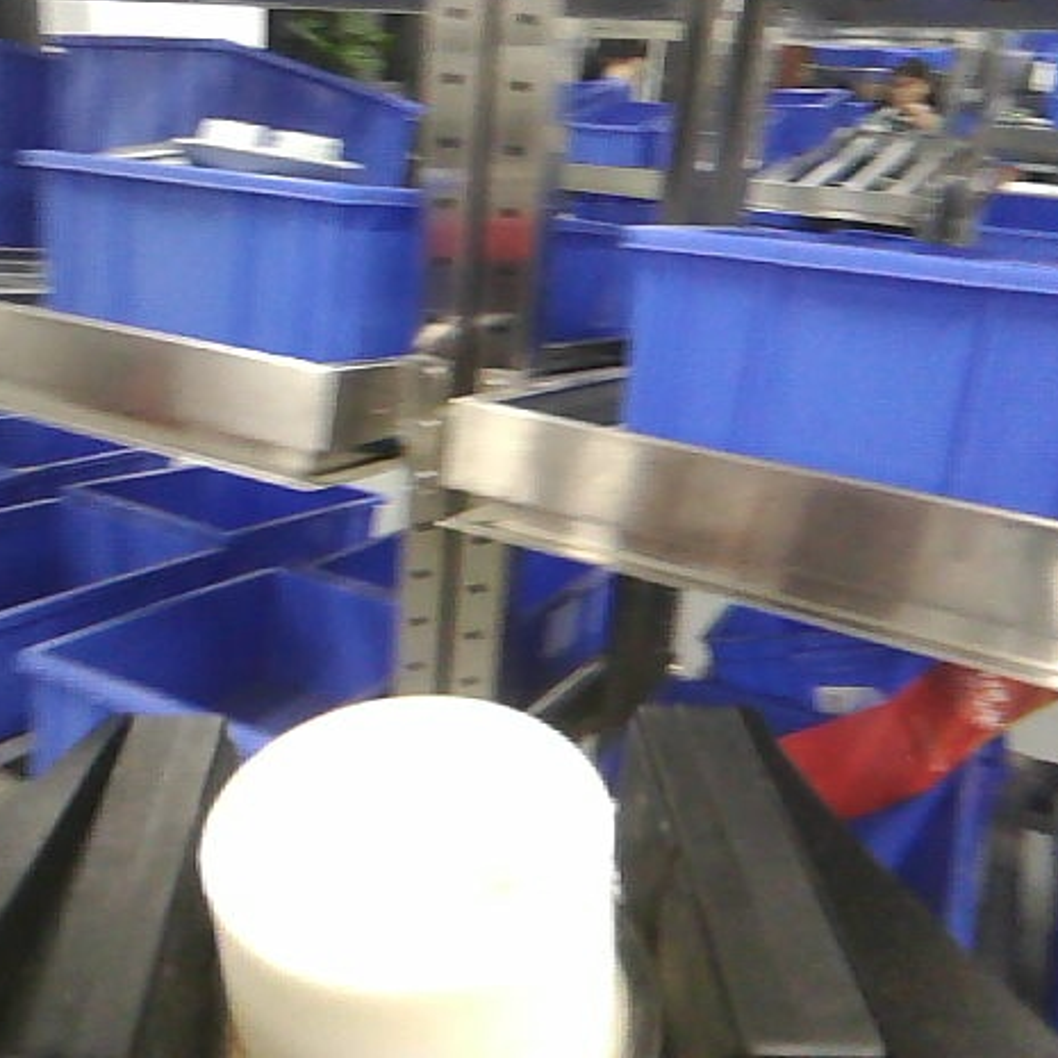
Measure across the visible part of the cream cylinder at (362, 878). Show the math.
Real size ≈ 3.5 cm
Endpoints: (203, 878), (613, 878)
Size in pixels = 613 − 203 = 410 px
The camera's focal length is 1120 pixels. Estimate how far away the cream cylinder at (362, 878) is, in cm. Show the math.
Depth = focal length × real size / size in pixels = 1120 × 3.5 / 410 = 9.6 cm
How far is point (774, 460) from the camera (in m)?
0.76
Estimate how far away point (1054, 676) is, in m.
0.68
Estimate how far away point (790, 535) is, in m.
0.76
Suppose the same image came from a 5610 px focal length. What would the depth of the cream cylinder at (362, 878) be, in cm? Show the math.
Depth = focal length × real size / size in pixels = 5610 × 3.5 / 410 = 47.9 cm
